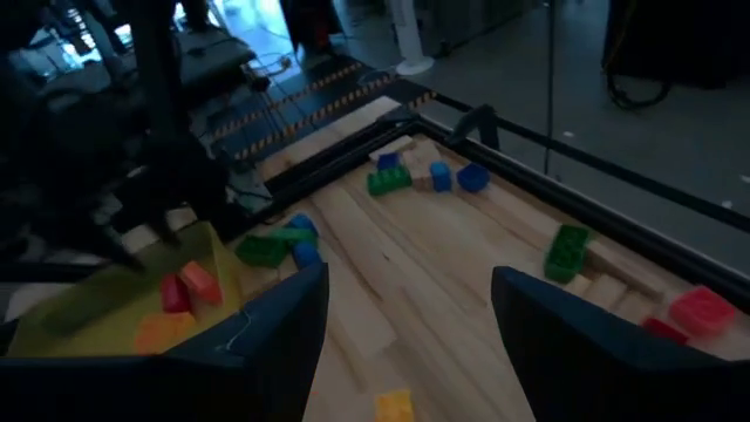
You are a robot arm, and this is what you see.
I can touch the red block seen at (701,311) with my fingertips by moving 265 millimetres right, 136 millimetres down and 176 millimetres forward.
For alignment with the green block seen at (261,251), the direction of travel is left.
The TCP, moving up or down in the tool frame to center on the orange block seen at (202,283), needs to go 198 millimetres down.
Compared with the jaws, the orange block seen at (202,283) is off to the left.
The approach depth from the fingertips to the orange block seen at (202,283) is about 324 millimetres.
The forward distance from the fingertips along the approach axis to the green block seen at (261,251) is 355 millimetres.
